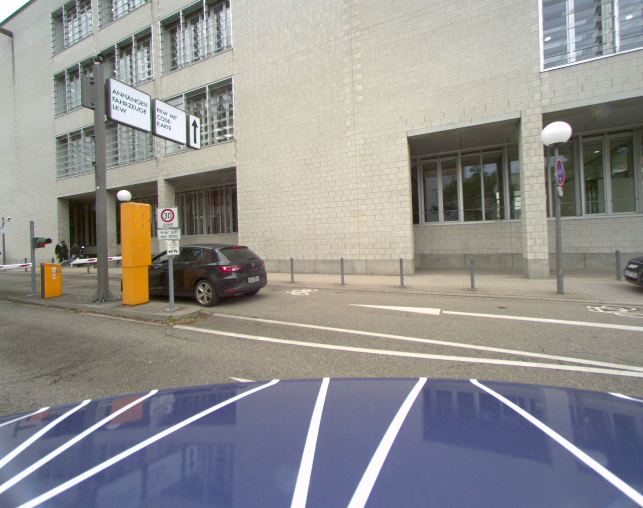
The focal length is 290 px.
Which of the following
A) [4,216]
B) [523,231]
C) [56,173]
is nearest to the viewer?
[523,231]

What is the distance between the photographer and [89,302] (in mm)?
7879

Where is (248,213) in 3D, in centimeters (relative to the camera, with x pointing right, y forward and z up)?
(-317, 1254, 179)

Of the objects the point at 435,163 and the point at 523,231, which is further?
the point at 435,163

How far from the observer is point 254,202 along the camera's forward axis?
1239cm

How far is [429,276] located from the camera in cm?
1126

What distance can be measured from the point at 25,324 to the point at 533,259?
1254cm

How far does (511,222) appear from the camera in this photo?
12956 mm

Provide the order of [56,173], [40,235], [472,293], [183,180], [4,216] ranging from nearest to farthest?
1. [472,293]
2. [183,180]
3. [56,173]
4. [40,235]
5. [4,216]

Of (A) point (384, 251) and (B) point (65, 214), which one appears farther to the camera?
(B) point (65, 214)

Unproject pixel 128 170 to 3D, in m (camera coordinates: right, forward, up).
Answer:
(-10.81, 15.99, 4.69)

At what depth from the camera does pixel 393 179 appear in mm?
9724

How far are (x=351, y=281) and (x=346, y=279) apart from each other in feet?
0.65

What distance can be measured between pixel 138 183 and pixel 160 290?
11806 mm

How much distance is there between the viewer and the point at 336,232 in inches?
425

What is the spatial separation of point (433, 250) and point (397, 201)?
333 centimetres

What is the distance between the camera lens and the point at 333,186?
10.7 metres

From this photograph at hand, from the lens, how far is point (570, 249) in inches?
387

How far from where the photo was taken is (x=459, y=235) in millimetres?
11310

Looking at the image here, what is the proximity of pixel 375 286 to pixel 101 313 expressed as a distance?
24.2 ft

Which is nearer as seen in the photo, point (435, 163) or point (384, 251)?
point (384, 251)

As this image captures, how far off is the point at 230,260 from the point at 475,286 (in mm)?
7210

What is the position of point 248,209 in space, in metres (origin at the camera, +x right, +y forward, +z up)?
(-3.19, 12.54, 1.95)
